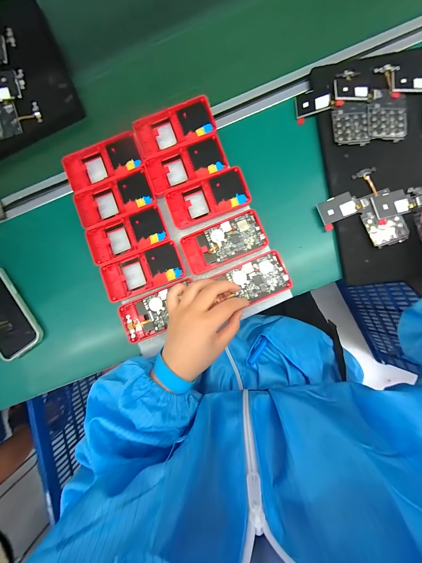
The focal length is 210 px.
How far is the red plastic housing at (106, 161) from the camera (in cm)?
34.5
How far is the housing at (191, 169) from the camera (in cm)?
33.7
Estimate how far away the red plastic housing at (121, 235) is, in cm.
33.4
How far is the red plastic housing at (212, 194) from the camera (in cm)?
32.7
